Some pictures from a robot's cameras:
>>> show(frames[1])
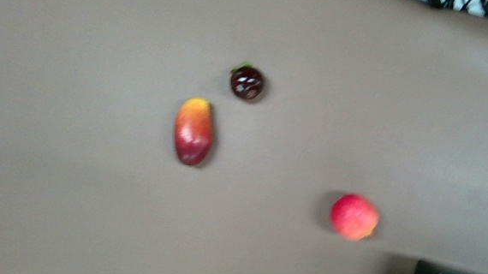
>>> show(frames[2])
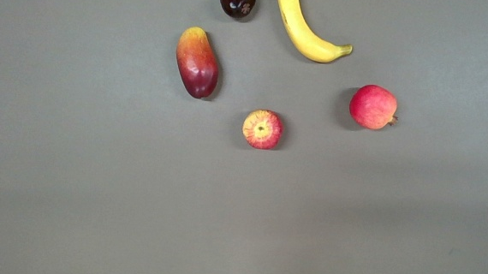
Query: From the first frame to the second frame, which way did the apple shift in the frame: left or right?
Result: left
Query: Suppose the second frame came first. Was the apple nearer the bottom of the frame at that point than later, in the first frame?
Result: no
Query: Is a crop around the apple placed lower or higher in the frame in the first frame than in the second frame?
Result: lower
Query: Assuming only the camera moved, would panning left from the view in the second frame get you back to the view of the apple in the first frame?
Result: yes
